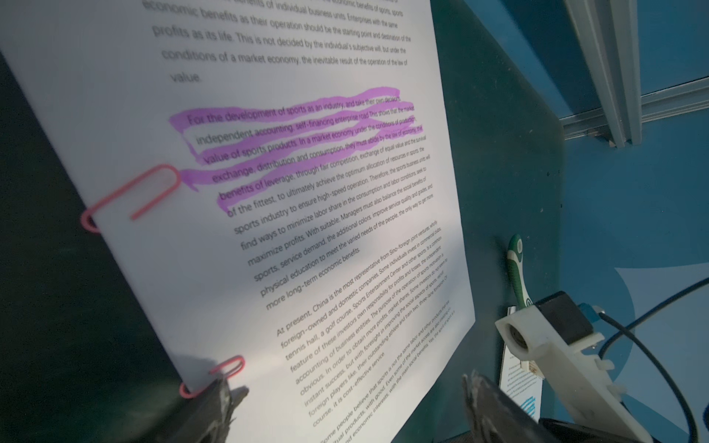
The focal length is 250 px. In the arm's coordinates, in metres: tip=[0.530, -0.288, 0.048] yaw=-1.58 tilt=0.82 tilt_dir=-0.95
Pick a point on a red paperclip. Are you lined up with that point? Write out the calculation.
Red paperclip: pixel (139, 179)
Going straight down, the gripper lands at: (304, 351)
Error right in the picture: about -0.060 m
Error up in the picture: about 0.069 m
Picture right, in the arm's axes = (cos(yaw), sin(yaw)) = (cos(-1.58), sin(-1.58)) = (-0.009, -1.000)
Picture up, in the arm's axes = (-sin(yaw), cos(yaw)) = (1.000, -0.009)
Move = error right * picture right + error up * picture up = -0.060 * (-0.009, -1.000) + 0.069 * (1.000, -0.009) = (0.070, 0.059) m
New position = tip + move = (0.530, -0.288) + (0.070, 0.059) = (0.600, -0.229) m
Length of the move = sqrt(0.070^2 + 0.059^2) = 0.092 m
Lined up (within 0.02 m)? 0.092 >= 0.02, so no
